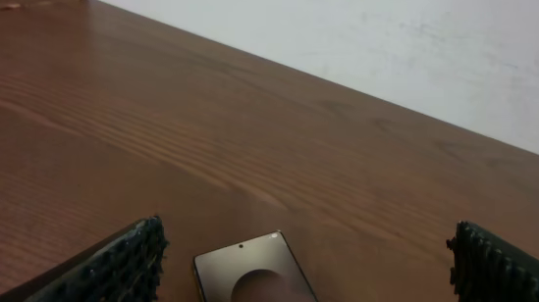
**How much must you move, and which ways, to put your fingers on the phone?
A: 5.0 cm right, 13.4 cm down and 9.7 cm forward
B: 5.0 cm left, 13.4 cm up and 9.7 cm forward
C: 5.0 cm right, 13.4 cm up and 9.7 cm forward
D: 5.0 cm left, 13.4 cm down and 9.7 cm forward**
D

